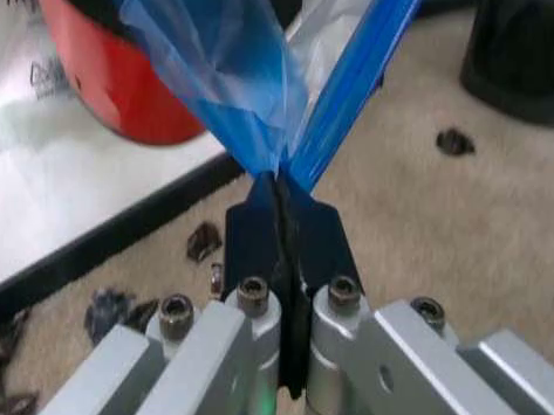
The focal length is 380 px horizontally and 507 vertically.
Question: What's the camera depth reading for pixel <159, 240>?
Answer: About 56.7 cm.

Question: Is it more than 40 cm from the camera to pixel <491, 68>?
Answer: Yep

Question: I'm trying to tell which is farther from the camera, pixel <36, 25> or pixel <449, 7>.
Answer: The more distant is pixel <449, 7>.

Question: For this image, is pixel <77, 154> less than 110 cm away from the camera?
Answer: Yep

